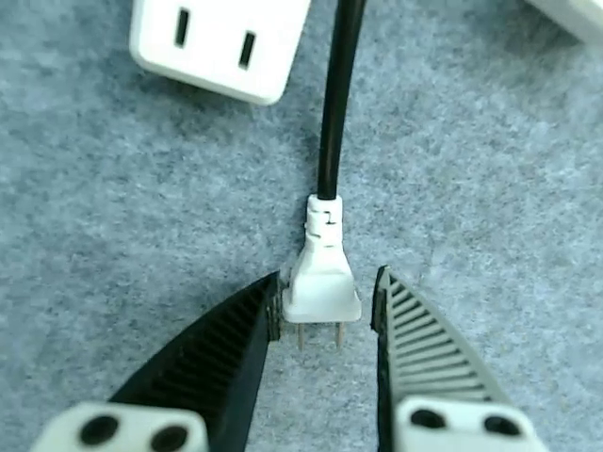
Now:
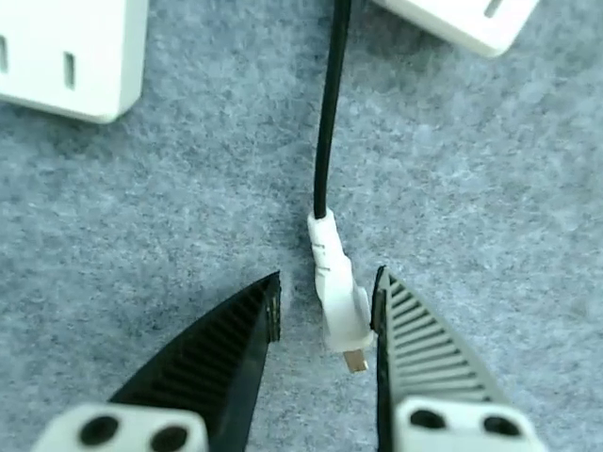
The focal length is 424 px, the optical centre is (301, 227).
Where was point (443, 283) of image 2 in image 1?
[524, 278]
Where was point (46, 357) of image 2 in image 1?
[120, 342]
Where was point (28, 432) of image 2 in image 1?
hidden
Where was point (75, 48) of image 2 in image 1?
[258, 27]
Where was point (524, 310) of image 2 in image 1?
[591, 305]
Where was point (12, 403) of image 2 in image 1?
[73, 389]
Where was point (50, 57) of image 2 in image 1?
[230, 34]
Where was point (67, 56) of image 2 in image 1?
[248, 34]
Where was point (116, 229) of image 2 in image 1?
[220, 213]
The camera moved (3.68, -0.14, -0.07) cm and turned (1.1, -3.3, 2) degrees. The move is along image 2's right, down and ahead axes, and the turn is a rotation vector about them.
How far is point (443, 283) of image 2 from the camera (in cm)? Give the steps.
Same point in image 1: (524, 278)
Lens distortion: small
Corrected for the turn = (524, 278) rotated by (-1.1, 3.3, -2) degrees = (559, 280)
Disparity in x = 559 − 443 = 116 px
Pixels from centre = 559 − 301 = 258 px
Depth = (focal length × move right − pixels from centre × move ahead) ÷ disparity = (424 × 3.68 − 258 × (-0.07)) ÷ 116 = (1560.32 − (-18.06)) ÷ 116 = 1578.38 ÷ 116 = 13.6 cm
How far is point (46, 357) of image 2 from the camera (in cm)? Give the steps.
Same point in image 1: (120, 342)
Lens distortion: small
Corrected for the turn = (120, 342) rotated by (-1.1, 3.3, -2) degrees = (151, 354)
Disparity in x = 151 − 46 = 105 px
Pixels from centre = 151 − 301 = -150 px
Depth = (focal length × move right − pixels from centre × move ahead) ÷ disparity = (424 × 3.68 − (-150) × (-0.07)) ÷ 105 = (1560.32 − 10.5) ÷ 105 = 1549.82 ÷ 105 = 14.8 cm
